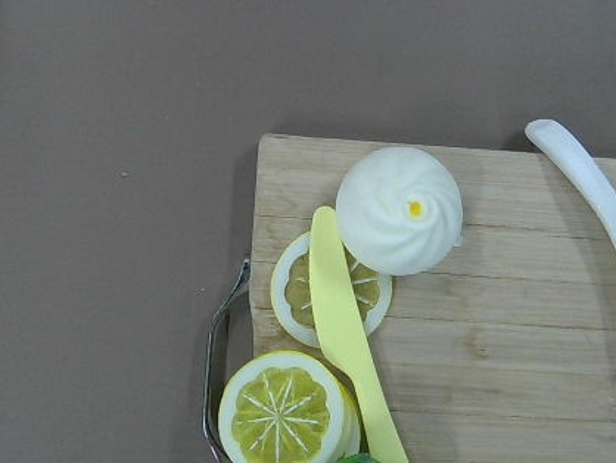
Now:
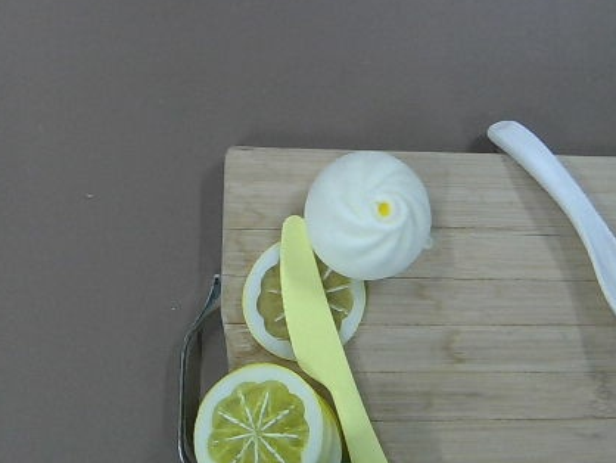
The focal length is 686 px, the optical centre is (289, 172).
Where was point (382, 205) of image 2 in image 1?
[414, 205]
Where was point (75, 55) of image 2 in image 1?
[114, 33]
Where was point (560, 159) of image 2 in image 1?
[597, 162]
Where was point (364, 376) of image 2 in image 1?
[386, 367]
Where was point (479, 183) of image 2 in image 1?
[513, 182]
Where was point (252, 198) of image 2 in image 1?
[285, 186]
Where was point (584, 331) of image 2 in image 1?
[608, 335]
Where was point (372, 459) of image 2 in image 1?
[389, 448]
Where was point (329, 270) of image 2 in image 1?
[357, 263]
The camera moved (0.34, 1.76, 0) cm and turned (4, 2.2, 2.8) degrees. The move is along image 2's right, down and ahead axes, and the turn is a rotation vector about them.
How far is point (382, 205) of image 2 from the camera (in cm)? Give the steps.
Same point in image 1: (414, 205)
Lens distortion: small
Corrected for the turn = (414, 205) rotated by (-4, -2.2, -2.8) degrees = (390, 247)
Parallax in y = 247 - 205 = 42 px
Pixels from centre = 247 - 172 = 75 px
Depth = (focal length * move down - pixels from centre * move ahead) / parallax = (686 * 1.76 - 75 * 0) / 42 = (1207.36 - 0) / 42 = 1207.36 / 42 = 28.7 cm
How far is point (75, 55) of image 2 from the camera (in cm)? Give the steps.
Same point in image 1: (114, 33)
Lens distortion: small
Corrected for the turn = (114, 33) rotated by (-4, -2.2, -2.8) degrees = (82, 90)
Parallax in y = 90 - 55 = 35 px
Pixels from centre = 90 - 172 = -82 px
Depth = (focal length * move down - pixels from centre * move ahead) / parallax = (686 * 1.76 - (-82) * 0) / 35 = (1207.36 - 0) / 35 = 1207.36 / 35 = 34.5 cm
